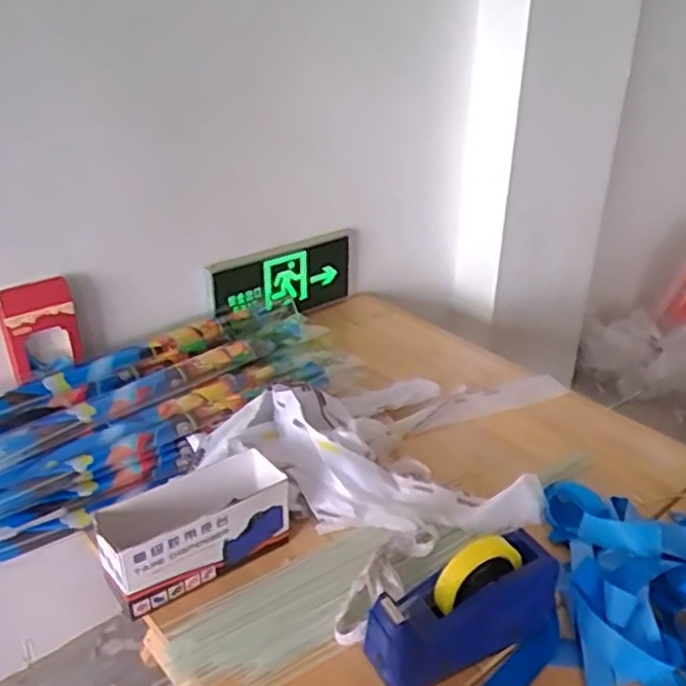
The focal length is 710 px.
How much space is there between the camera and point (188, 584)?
2.600 feet

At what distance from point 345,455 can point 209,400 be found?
0.811 feet

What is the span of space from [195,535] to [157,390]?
0.324 meters

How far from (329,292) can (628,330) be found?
3.475 feet

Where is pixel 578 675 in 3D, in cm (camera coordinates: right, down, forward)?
(24.0, 34.0, 72.0)

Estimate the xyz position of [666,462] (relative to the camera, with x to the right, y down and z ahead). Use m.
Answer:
(0.462, 0.171, 1.010)

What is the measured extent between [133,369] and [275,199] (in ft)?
1.344

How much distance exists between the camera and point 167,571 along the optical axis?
0.764m

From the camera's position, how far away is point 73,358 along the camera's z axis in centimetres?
108.4

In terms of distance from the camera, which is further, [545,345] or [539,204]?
[545,345]

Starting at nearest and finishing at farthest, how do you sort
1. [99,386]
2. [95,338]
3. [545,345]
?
[99,386]
[95,338]
[545,345]

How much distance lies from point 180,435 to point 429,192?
0.807m

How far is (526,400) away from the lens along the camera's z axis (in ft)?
3.823

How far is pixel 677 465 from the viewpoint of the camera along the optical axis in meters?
1.009

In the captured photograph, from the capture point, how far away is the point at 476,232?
157.7 centimetres

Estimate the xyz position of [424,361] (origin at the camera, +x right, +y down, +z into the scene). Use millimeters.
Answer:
(161, 36, 1397)

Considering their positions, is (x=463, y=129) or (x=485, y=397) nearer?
(x=485, y=397)

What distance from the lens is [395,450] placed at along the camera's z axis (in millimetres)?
1014

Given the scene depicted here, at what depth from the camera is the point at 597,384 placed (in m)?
2.135

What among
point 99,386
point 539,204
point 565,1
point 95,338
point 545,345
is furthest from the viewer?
point 545,345

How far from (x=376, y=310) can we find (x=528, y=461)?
0.471 m

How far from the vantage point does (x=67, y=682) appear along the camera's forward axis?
126.0cm
